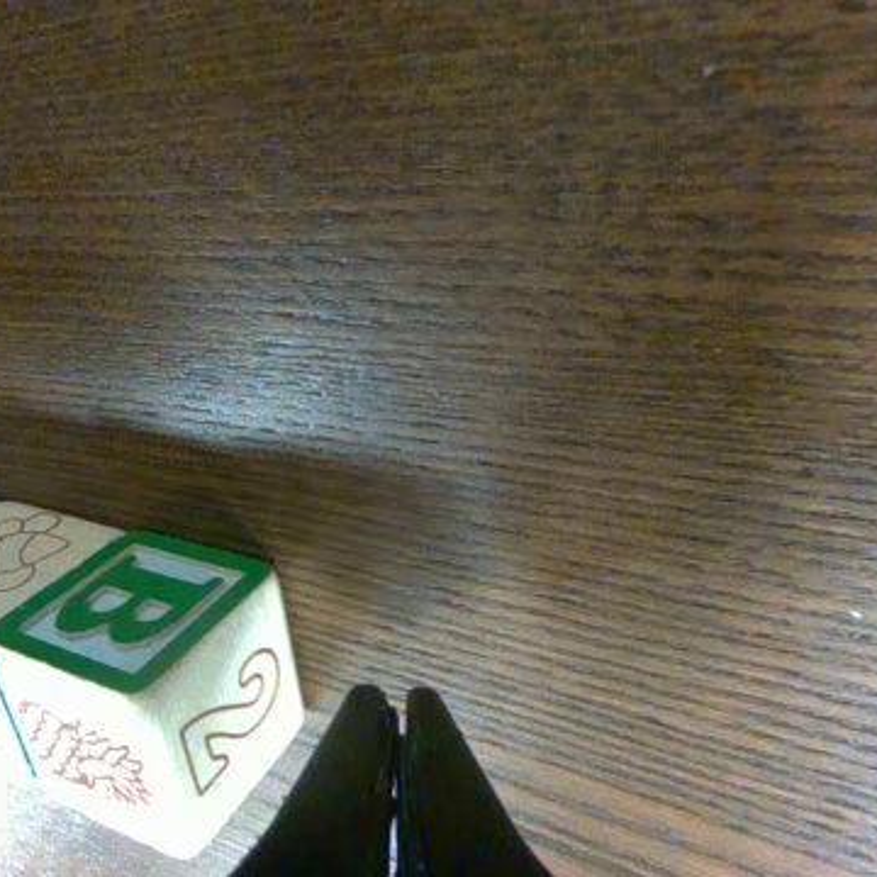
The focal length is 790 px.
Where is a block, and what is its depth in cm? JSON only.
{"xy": [140, 656], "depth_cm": 10.1}
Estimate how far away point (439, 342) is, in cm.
8.8
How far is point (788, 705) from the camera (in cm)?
8.6
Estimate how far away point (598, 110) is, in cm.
7.0
